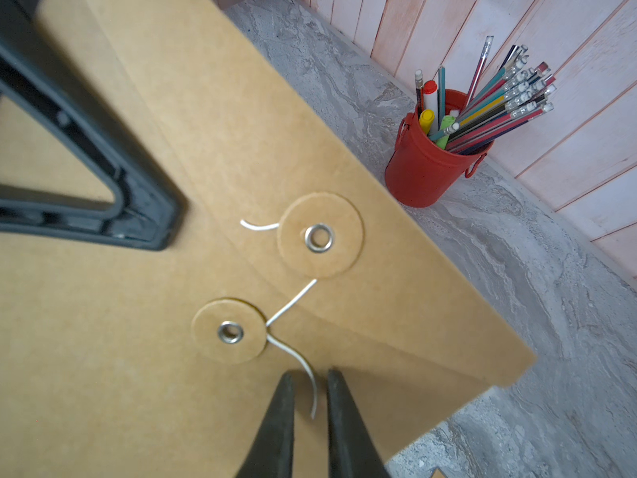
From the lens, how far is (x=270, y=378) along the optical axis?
0.094 meters

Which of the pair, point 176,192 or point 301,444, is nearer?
point 176,192

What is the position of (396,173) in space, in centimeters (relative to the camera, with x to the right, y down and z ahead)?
(11.1, -8.8, 38.3)

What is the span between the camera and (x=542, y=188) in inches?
17.73

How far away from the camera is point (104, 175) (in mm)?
65

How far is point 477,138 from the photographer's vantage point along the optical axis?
0.980 ft

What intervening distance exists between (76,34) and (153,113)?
0.022 m

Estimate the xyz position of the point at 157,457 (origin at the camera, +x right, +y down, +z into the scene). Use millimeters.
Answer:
(-63, 80, 104)

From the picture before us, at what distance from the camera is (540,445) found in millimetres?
313

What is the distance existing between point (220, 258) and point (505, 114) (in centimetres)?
31.4

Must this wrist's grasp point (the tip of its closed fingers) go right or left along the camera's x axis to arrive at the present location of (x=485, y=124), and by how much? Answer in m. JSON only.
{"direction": "right", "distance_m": 0.178}

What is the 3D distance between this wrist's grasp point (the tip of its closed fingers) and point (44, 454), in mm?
109

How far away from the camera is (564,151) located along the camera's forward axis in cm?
40.4

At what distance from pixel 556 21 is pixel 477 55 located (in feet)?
0.309

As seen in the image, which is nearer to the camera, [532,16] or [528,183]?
[532,16]

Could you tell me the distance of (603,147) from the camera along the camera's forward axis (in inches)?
14.62

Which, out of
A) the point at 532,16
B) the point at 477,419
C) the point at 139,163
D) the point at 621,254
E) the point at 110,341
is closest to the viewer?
the point at 139,163

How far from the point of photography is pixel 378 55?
0.530 metres

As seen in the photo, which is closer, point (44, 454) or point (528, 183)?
point (44, 454)

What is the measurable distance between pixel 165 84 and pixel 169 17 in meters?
0.013

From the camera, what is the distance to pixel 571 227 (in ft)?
1.409

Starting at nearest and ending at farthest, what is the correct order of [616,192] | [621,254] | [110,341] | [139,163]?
[139,163], [110,341], [616,192], [621,254]

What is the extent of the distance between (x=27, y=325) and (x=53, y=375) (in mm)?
19

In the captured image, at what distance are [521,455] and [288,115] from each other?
0.423 meters

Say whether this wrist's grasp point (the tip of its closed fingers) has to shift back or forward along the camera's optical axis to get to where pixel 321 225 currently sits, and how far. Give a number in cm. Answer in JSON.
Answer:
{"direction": "back", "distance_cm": 2.1}

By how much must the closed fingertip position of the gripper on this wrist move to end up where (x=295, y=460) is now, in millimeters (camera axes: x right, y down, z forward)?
(-8, 30, 8)

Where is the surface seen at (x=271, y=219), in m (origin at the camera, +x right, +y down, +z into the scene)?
(-0.014, -0.005, 0.075)
